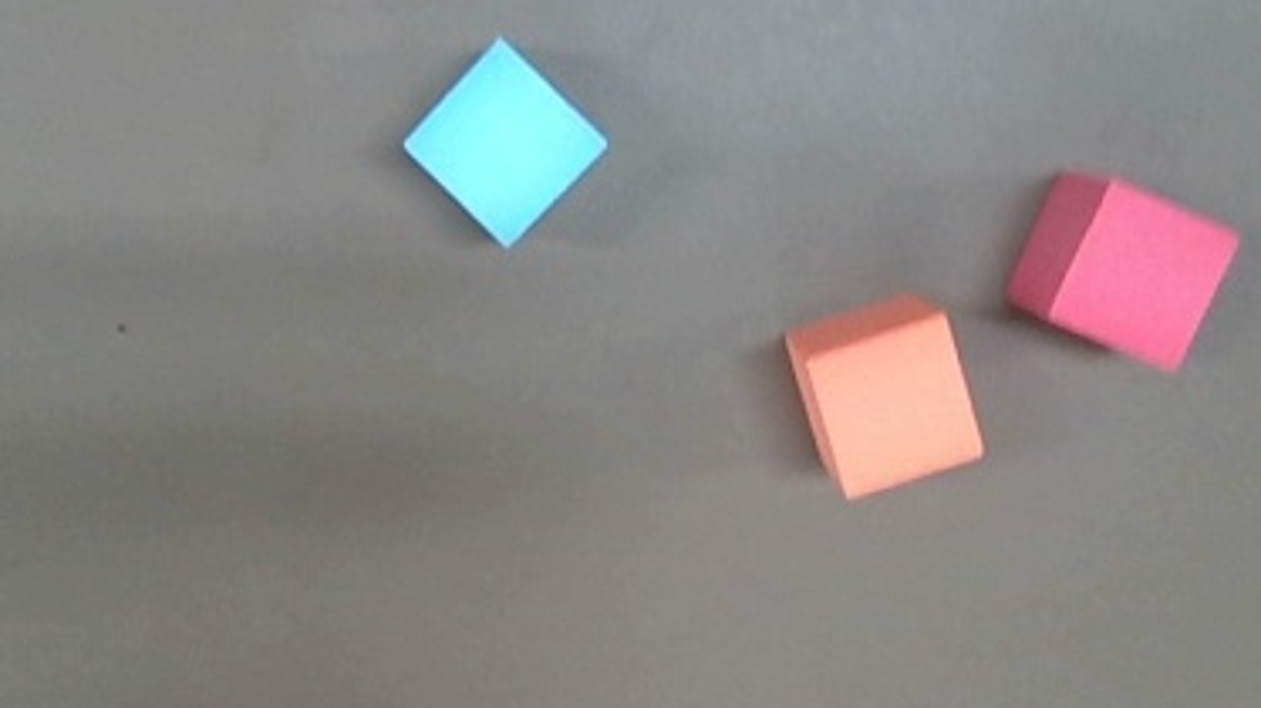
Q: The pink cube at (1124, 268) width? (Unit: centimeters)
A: Maybe 7.8 cm.
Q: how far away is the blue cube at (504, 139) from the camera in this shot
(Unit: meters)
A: The blue cube at (504, 139) sits about 0.524 m away.
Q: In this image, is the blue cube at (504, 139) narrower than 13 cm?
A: yes
